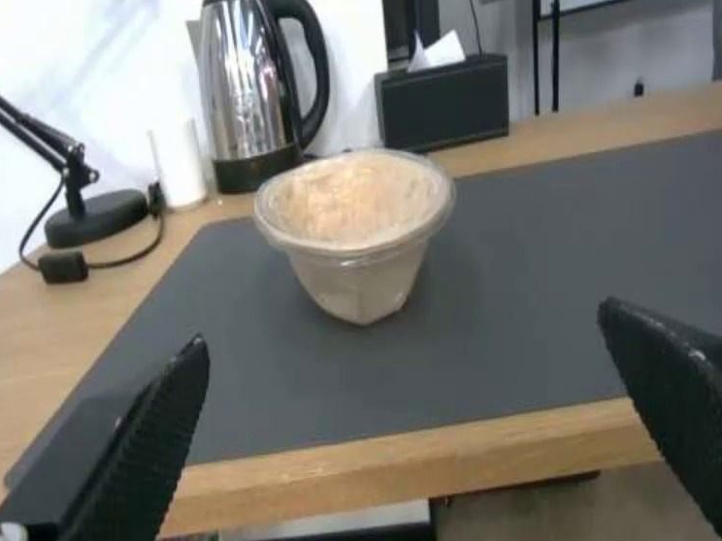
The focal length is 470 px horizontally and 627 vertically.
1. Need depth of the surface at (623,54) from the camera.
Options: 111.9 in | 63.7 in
111.9 in
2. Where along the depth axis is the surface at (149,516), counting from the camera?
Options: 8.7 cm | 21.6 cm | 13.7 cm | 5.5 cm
8.7 cm
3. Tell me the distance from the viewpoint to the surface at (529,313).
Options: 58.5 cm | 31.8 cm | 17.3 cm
31.8 cm
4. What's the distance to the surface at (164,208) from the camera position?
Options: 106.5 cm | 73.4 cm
73.4 cm
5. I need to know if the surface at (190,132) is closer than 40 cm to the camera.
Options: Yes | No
No
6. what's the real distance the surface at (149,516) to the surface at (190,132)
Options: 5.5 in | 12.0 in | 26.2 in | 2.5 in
26.2 in
